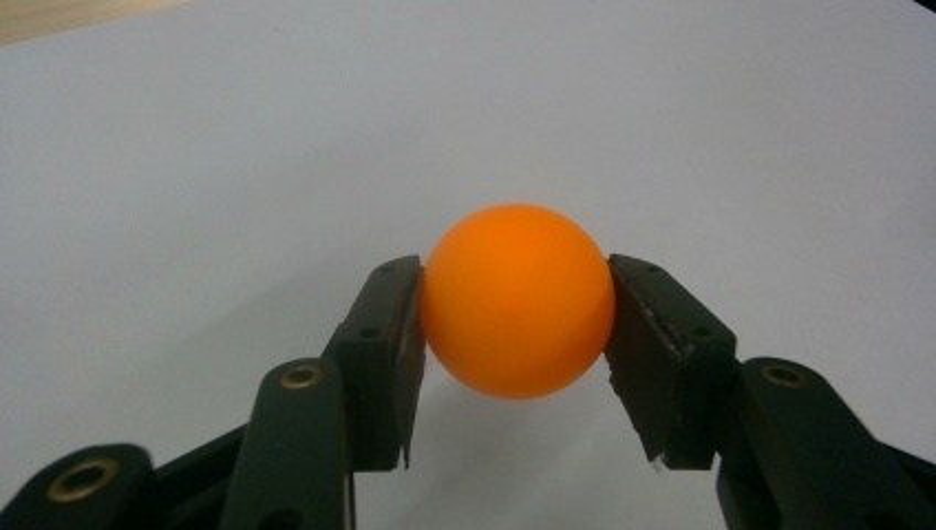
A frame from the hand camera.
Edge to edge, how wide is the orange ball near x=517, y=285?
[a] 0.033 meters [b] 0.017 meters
a
